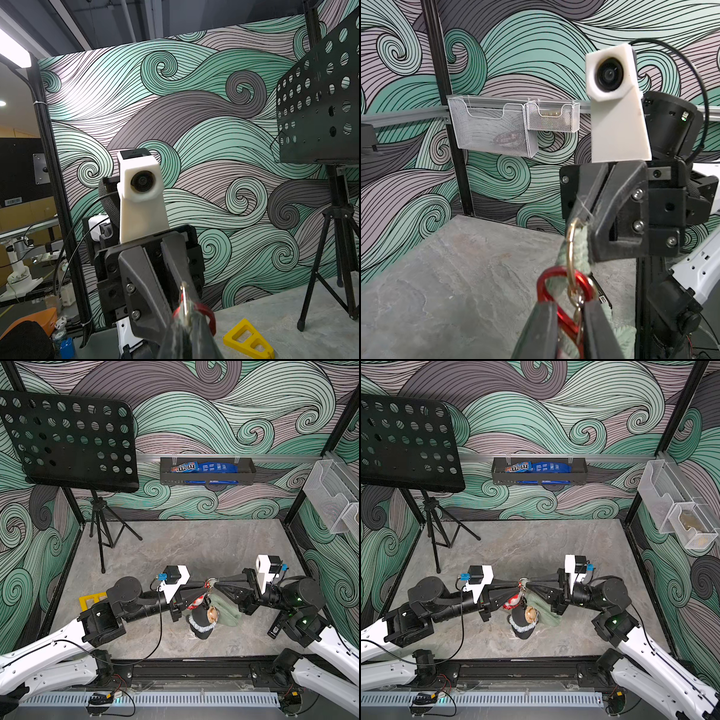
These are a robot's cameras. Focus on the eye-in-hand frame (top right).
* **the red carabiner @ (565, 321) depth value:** 3.3 inches.
